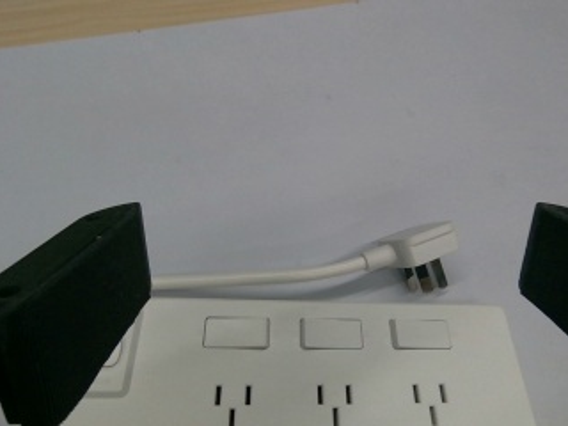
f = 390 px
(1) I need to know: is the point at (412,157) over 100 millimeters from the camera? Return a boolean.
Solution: true
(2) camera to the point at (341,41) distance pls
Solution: 328 millimeters
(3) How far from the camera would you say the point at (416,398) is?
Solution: 168 millimeters
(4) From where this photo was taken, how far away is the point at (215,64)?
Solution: 303 millimeters
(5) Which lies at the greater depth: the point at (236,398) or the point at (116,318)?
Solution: the point at (236,398)
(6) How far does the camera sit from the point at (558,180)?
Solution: 268 millimeters
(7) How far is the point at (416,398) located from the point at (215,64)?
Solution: 265 millimeters
